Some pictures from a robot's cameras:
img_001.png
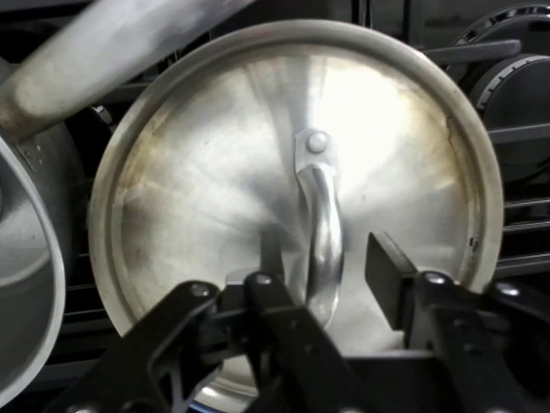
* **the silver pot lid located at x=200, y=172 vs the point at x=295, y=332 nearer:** the point at x=295, y=332
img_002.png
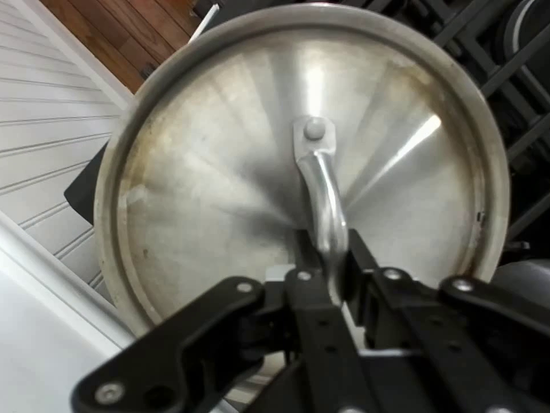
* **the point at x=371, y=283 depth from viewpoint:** 0.128 m
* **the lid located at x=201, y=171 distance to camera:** 0.182 m
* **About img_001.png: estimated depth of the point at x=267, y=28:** 0.172 m
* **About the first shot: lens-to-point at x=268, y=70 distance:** 0.178 m
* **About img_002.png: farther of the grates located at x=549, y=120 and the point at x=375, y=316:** the grates located at x=549, y=120
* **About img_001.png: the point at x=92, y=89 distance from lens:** 0.140 m
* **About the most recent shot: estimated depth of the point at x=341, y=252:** 0.152 m
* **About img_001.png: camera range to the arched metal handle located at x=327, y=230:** 0.154 m
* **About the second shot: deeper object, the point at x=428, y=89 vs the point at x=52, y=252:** the point at x=52, y=252
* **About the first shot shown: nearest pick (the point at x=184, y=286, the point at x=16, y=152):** the point at x=184, y=286
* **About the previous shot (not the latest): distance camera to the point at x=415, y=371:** 0.092 m
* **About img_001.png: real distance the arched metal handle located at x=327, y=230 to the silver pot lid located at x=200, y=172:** 0.063 m
